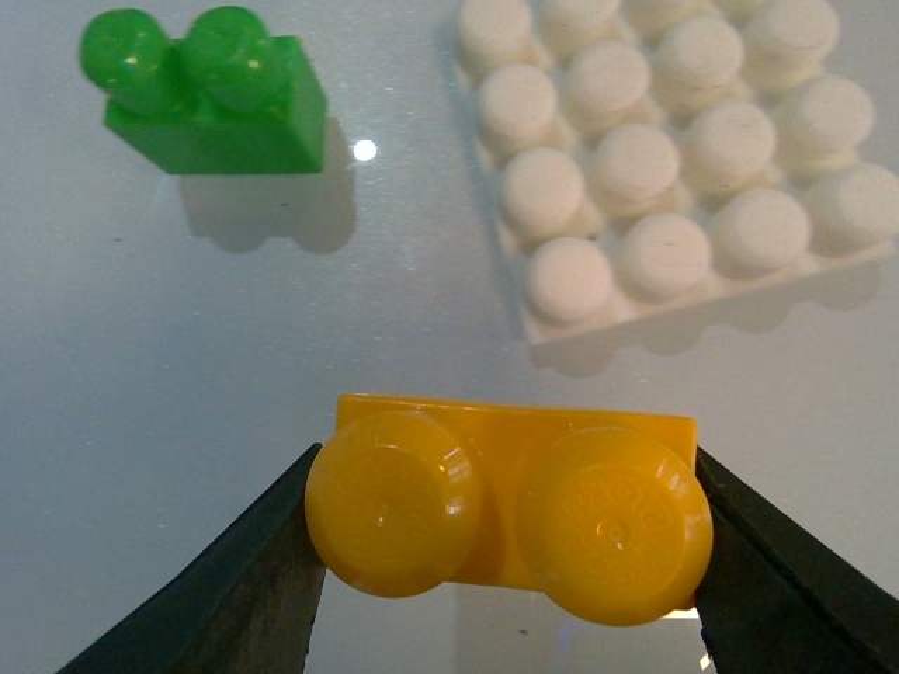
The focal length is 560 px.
the yellow block at <513, 513> width (real) (mm) = 28
est. length of the yellow block at <513, 513> (mm) = 57
Distance (the green two-stud brick at <212, 91>, the yellow block at <513, 513>) (mm) = 150
sensor-to-yellow block at <513, 513> distance (mm) = 88
